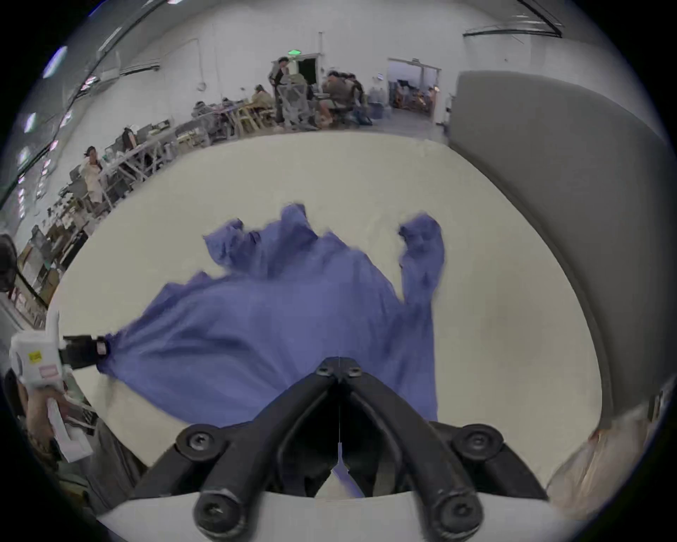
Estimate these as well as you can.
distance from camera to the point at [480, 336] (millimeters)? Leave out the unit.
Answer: 234
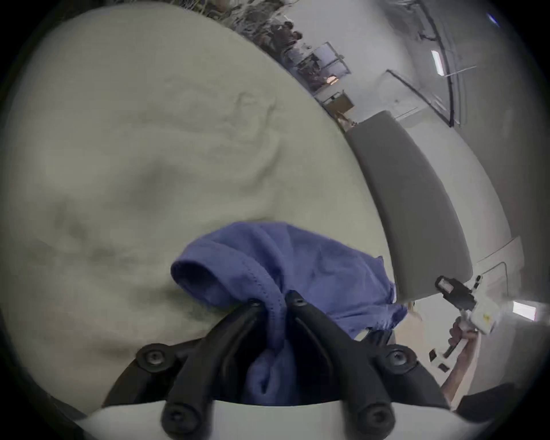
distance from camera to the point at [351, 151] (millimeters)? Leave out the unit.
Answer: 1186
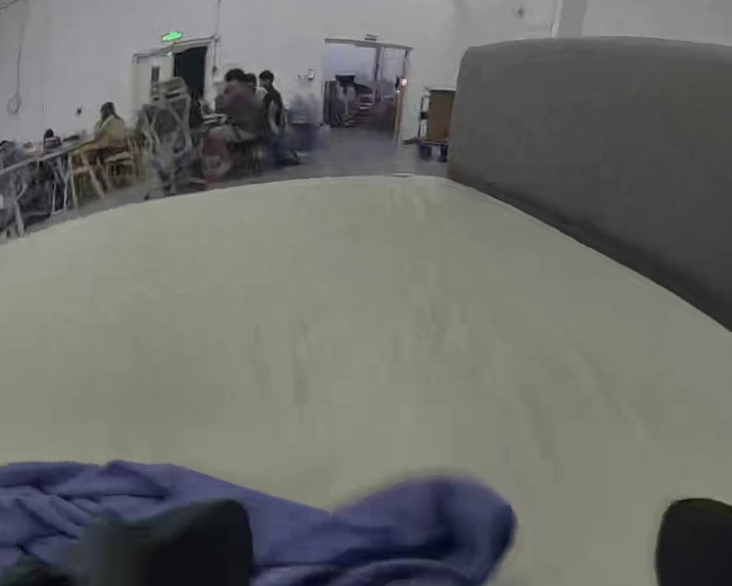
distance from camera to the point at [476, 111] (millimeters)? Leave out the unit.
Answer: 1068
